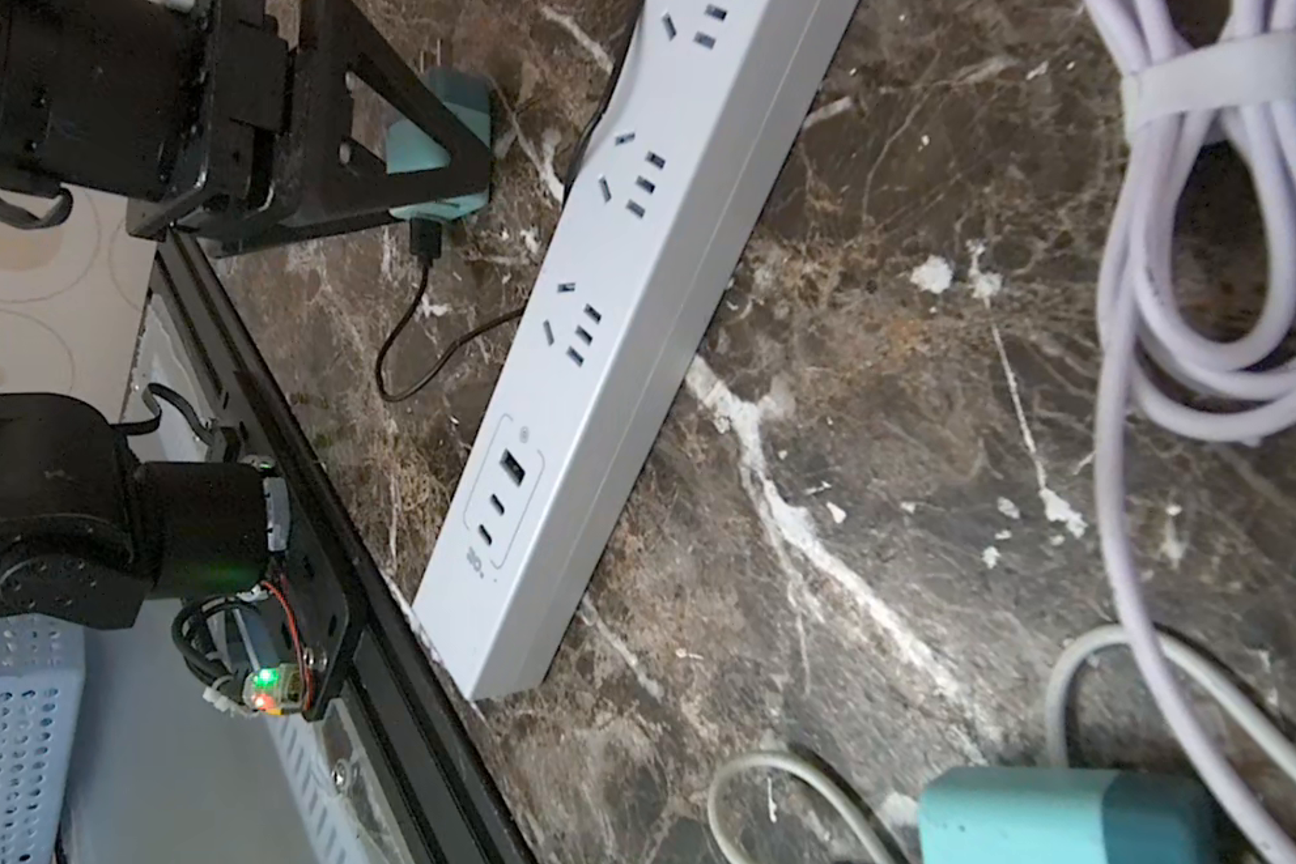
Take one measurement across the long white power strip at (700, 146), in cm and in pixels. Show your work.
Physical size ≈ 4.7 cm
Opposite edges: (611, 106), (773, 180)
Size in the image = √((773 - 611)² + (180 - 106)²) = 178 px
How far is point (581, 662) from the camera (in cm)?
28.7
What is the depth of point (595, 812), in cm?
27.8
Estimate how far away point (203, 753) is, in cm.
53.3
